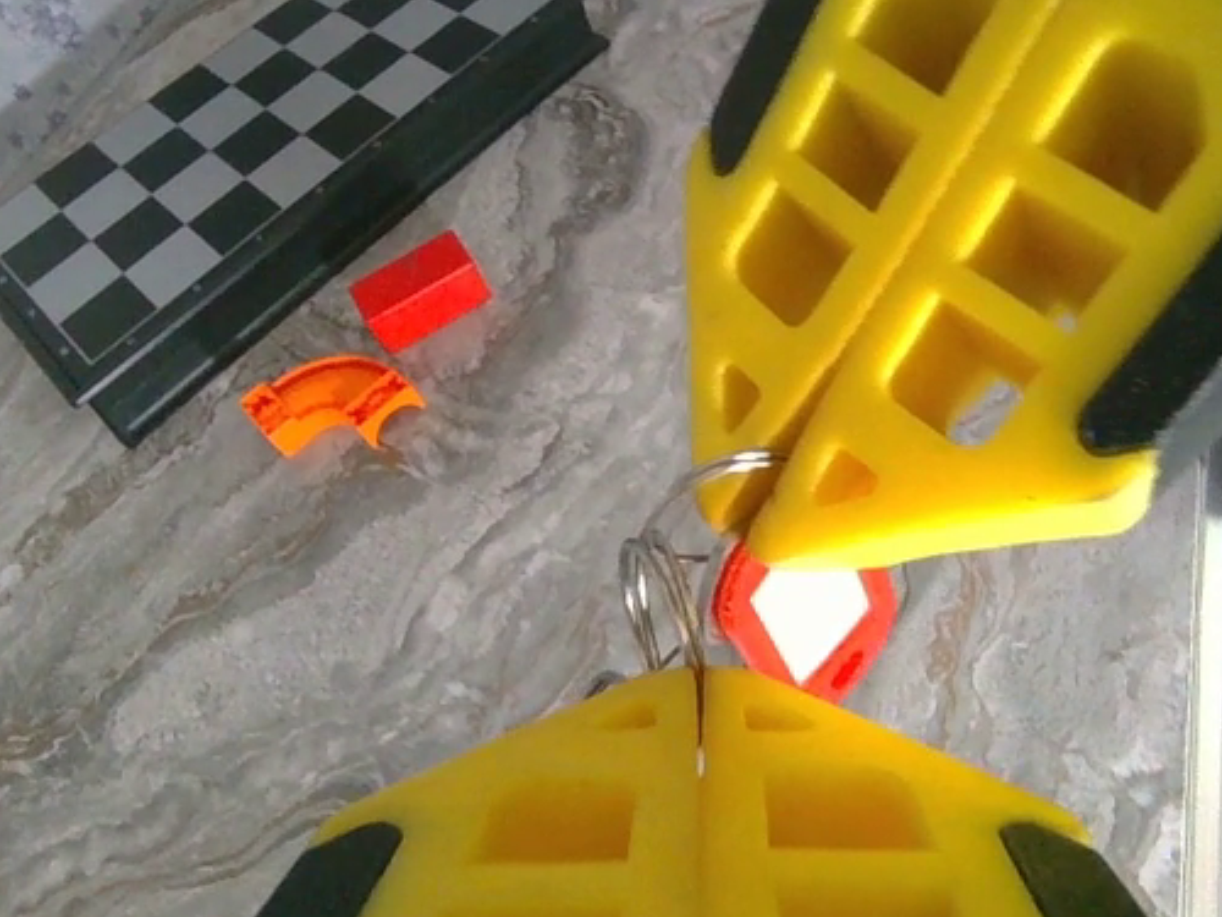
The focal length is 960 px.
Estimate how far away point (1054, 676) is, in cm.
34.8
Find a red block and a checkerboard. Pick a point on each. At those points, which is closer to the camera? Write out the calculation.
Red block: pixel (431, 287), depth ≈ 46.7 cm
Checkerboard: pixel (240, 165), depth ≈ 52.6 cm
Depths: 46.7 < 52.6
Closer: red block
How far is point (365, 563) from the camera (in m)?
0.42
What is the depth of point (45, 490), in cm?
47.6
